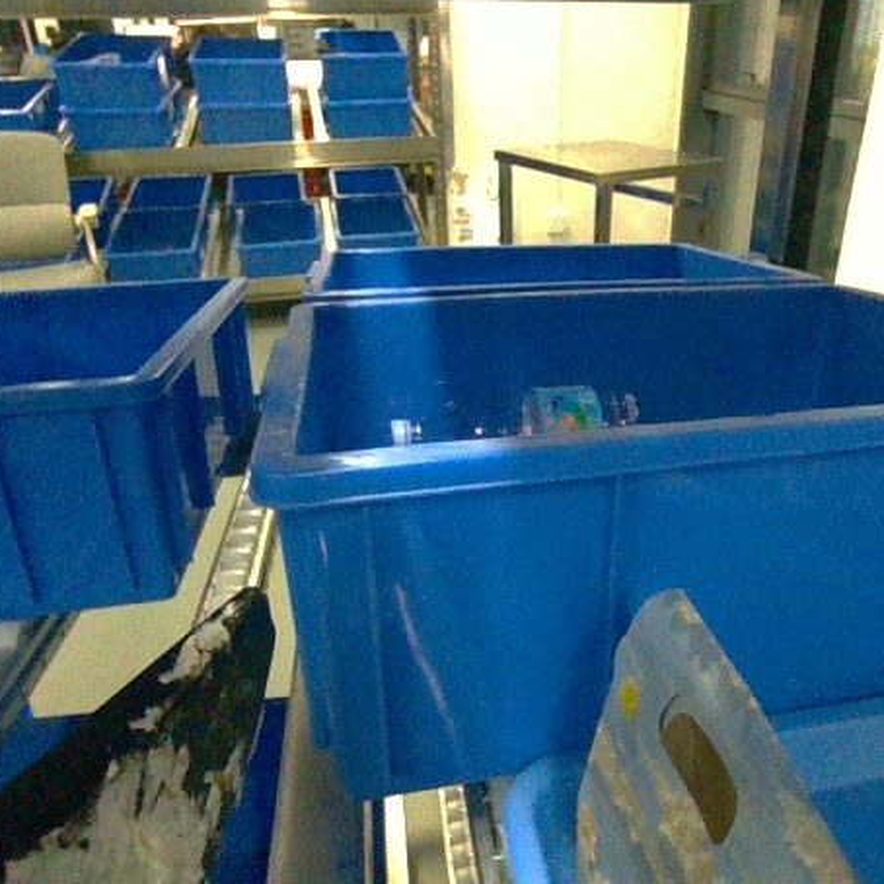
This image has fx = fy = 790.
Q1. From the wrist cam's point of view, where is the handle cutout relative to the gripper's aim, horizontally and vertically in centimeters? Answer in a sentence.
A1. Correction is 4 cm to the right and 12 cm down.

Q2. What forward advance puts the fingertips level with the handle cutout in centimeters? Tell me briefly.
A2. Something like 6 cm.

